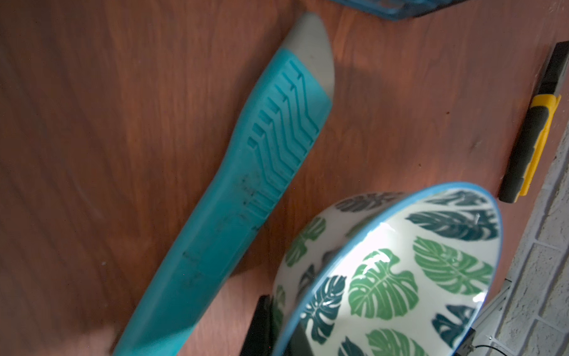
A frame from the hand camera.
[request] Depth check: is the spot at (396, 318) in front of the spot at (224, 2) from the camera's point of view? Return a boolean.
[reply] false
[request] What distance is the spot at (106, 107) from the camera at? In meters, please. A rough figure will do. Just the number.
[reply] 0.06
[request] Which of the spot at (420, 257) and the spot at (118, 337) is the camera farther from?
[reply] spot at (420, 257)
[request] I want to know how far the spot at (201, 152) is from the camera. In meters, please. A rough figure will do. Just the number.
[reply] 0.08
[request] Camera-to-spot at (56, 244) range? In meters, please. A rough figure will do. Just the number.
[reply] 0.06
